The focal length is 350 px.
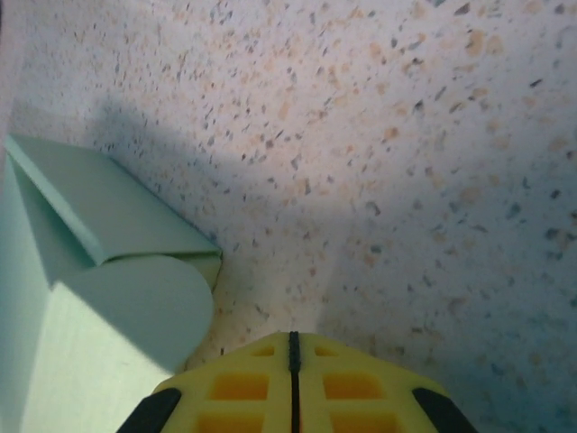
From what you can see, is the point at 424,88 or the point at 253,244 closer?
the point at 424,88

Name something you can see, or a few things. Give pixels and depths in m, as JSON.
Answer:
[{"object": "box", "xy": [107, 299], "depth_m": 0.089}]

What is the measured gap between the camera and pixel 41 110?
0.24m

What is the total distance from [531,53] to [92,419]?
0.14 m

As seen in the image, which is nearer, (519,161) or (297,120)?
(519,161)

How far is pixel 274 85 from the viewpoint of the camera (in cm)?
11.3

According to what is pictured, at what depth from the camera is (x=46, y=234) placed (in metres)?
0.11

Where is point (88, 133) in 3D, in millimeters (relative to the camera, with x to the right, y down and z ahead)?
(-111, -48, 194)

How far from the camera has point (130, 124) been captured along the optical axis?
0.17 m

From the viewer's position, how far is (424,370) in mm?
84

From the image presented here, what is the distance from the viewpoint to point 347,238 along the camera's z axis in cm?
9.7

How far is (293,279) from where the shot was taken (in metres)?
0.11

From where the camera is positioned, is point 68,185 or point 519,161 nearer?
point 519,161

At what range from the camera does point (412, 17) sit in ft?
0.28

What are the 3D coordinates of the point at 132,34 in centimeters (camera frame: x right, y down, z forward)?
(-7.5, -8.9, 16.7)

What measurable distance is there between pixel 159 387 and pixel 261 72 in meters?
0.10

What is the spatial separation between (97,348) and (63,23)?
221 mm

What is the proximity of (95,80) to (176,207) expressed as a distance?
10.4 cm
